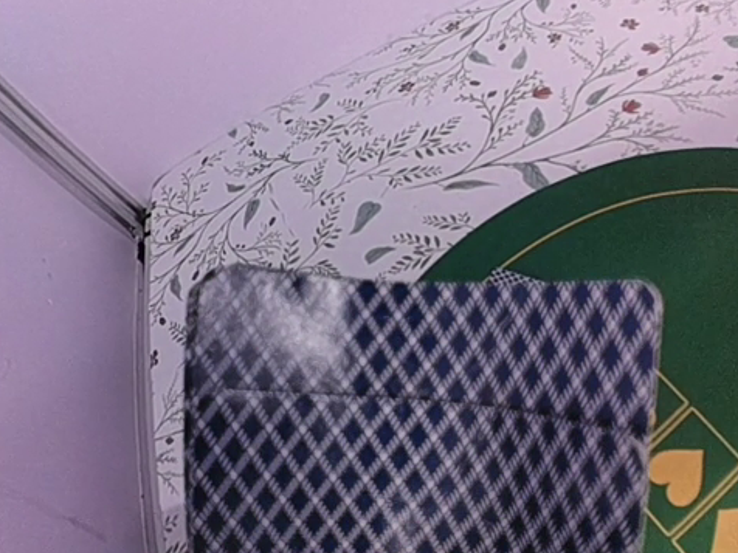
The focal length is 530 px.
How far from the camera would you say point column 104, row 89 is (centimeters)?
About 46.0 cm.
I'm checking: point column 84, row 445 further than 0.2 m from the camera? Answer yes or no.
Yes.
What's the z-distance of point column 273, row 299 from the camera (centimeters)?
About 6.4 cm.
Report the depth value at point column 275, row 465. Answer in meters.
About 0.061 m.
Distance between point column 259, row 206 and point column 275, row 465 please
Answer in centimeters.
About 41.5 cm.
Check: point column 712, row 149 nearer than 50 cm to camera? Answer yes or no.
Yes.
